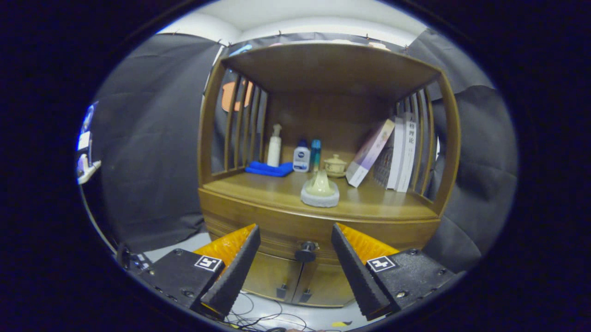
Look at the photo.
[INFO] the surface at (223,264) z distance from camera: 0.064 m.
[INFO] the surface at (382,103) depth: 0.474 m.
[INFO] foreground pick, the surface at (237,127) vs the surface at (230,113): The surface at (230,113).
